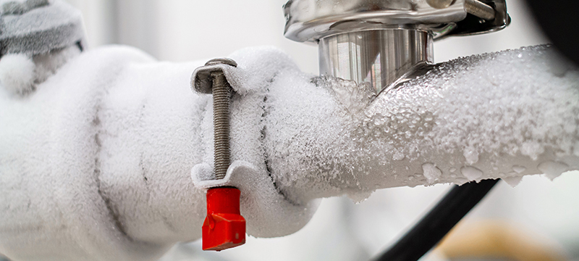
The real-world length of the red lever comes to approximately 23 mm.
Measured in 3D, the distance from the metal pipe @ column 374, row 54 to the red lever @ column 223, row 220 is 84 mm.
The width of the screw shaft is 6 mm.
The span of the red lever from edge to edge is 15 mm.
